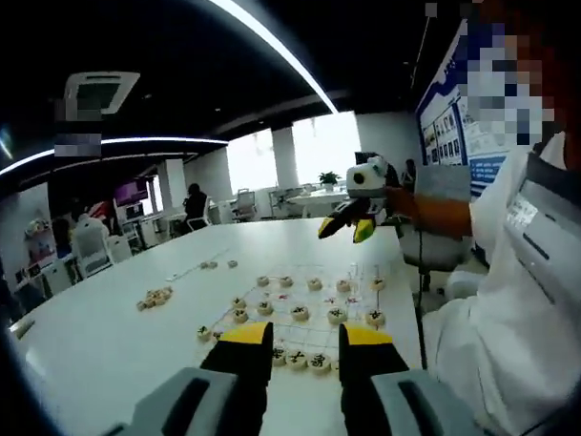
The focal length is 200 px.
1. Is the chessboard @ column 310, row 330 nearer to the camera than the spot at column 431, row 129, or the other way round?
The chessboard @ column 310, row 330.
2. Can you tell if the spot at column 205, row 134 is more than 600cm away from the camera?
No.
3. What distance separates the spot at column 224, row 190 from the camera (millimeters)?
6096mm.
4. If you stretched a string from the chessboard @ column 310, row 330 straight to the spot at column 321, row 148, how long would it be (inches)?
199.1in.
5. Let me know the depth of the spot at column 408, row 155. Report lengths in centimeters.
407.2cm.
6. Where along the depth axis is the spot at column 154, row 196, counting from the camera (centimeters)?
575.3cm.
